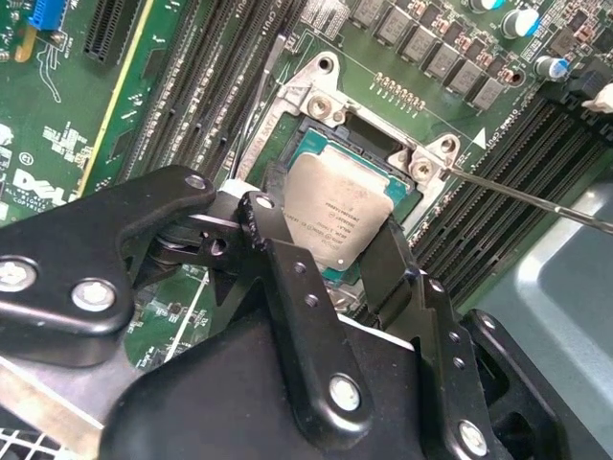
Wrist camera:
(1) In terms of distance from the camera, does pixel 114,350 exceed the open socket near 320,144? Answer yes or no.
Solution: No.
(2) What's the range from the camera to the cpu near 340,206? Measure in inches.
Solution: Its depth is about 5.7 inches.
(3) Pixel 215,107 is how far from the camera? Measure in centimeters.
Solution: Roughly 13.9 centimeters.
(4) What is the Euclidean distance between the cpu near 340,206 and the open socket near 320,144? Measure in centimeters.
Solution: Best guess: 2.5 centimeters.
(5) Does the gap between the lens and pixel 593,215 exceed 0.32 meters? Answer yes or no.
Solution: No.
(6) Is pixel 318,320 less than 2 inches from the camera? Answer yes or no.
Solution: No.
